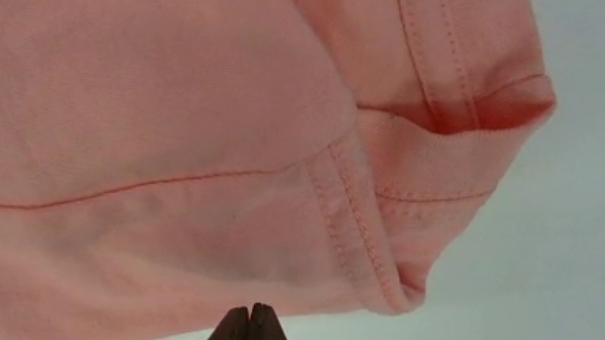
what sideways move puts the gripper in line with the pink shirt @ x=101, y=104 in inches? left by 1.1 in
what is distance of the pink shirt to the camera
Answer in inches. 4.7 in
